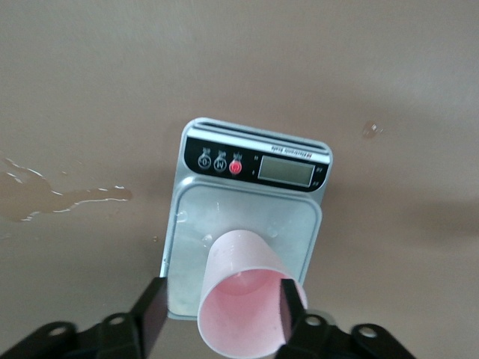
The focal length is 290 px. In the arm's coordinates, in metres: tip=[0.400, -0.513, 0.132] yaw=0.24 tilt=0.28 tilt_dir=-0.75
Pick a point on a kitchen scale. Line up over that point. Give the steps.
Kitchen scale: pixel (250, 179)
Where the gripper would land: (211, 214)
Offset right in the image ≈ 0.037 m
Offset up in the image ≈ 0.029 m
Image right, in the arm's axes = (cos(yaw), sin(yaw)) = (cos(0.24), sin(0.24)) = (0.971, 0.238)
Image up, in the arm's axes = (-sin(yaw), cos(yaw)) = (-0.238, 0.971)
Move = offset right × image right + offset up × image up = 0.037 × (0.971, 0.238) + 0.029 × (-0.238, 0.971) = (0.029, 0.037) m
Target = tip + move = (0.400, -0.513) + (0.029, 0.037) = (0.429, -0.476) m
Length of the move = √(0.029² + 0.037²) = 0.047 m
Lined up to begin with (within 0.02 m)? 0.047 ≥ 0.02, so no
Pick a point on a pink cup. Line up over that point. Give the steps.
Pink cup: pixel (240, 325)
Where the gripper would land: (211, 214)
Offset right in the image ≈ 0.016 m
Offset up in the image ≈ -0.075 m
Image right, in the arm's axes = (cos(yaw), sin(yaw)) = (cos(0.24), sin(0.24)) = (0.971, 0.238)
Image up, in the arm's axes = (-sin(yaw), cos(yaw)) = (-0.238, 0.971)
Move = offset right × image right + offset up × image up = 0.016 × (0.971, 0.238) + (-0.075) × (-0.238, 0.971) = (0.033, -0.069) m
Target = tip + move = (0.400, -0.513) + (0.033, -0.069) = (0.433, -0.582) m
Length of the move = √(0.033² + (-0.069)²) = 0.076 m
Lined up to begin with (within 0.02 m)? 0.076 ≥ 0.02, so no
